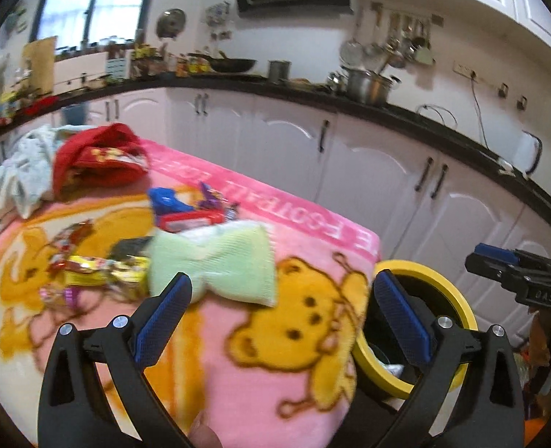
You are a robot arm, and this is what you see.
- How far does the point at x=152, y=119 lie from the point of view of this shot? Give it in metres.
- From where the picture was taken, the point at x=152, y=119 is about 1.245 metres away.
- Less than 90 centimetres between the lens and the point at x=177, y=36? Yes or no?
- no
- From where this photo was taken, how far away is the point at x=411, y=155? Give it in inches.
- The point at x=411, y=155 has a depth from the camera of 24.4 inches.
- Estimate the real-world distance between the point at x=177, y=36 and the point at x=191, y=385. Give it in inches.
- The estimated distance from the point at x=191, y=385 to the point at x=177, y=36 is 93.1 inches.
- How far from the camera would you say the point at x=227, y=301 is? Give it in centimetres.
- Relative to the camera, the point at x=227, y=301 sits at a depth of 22.5 centimetres.
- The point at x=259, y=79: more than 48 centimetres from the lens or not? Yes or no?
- yes
